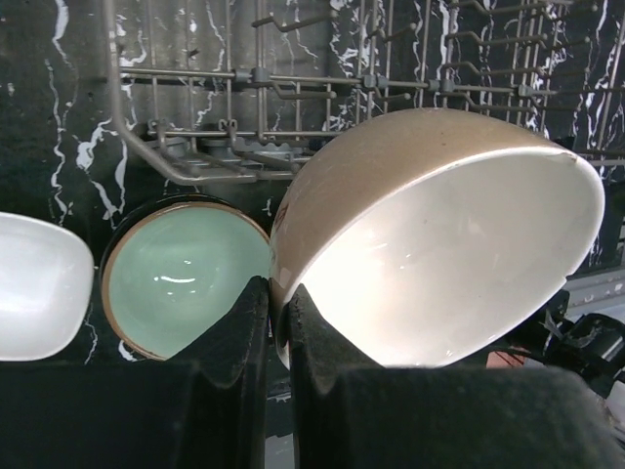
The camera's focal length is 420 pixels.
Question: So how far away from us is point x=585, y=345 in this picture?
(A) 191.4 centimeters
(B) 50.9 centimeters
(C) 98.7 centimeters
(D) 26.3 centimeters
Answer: B

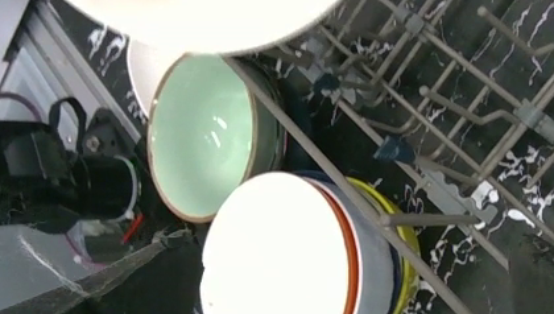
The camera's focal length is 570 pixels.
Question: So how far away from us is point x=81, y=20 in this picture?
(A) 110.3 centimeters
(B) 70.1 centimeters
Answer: B

